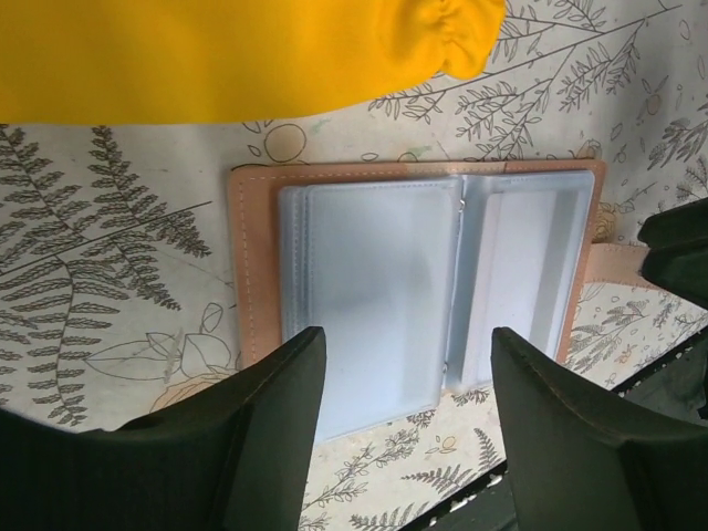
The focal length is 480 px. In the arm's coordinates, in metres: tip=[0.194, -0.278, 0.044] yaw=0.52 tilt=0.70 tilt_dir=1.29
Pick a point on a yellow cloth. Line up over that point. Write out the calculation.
Yellow cloth: at (58, 61)
Going straight down, the gripper lands at: (378, 302)
Error right in the picture ≈ -0.073 m
Error up in the picture ≈ 0.078 m
Picture right, in the arm's axes = (cos(yaw), sin(yaw)) = (cos(0.52), sin(0.52)) = (0.868, 0.497)
Picture up, in the arm's axes = (-sin(yaw), cos(yaw)) = (-0.497, 0.868)
Move = error right · picture right + error up · picture up = -0.073 · (0.868, 0.497) + 0.078 · (-0.497, 0.868) = (-0.102, 0.031) m
Target = tip + move = (0.194, -0.278) + (-0.102, 0.031) = (0.092, -0.247) m
Length of the move = √((-0.102)² + 0.031²) = 0.107 m
Lined up already (within 0.02 m)? 0.107 ≥ 0.02, so no
